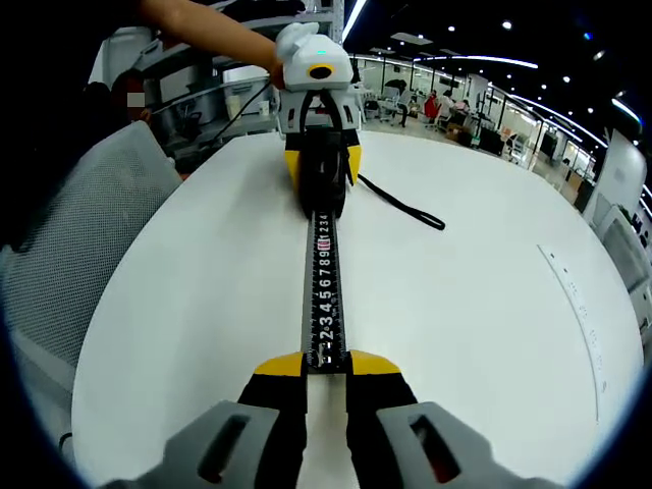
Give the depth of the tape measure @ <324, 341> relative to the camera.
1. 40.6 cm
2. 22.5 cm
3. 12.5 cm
3

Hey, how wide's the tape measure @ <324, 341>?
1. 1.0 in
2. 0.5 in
1

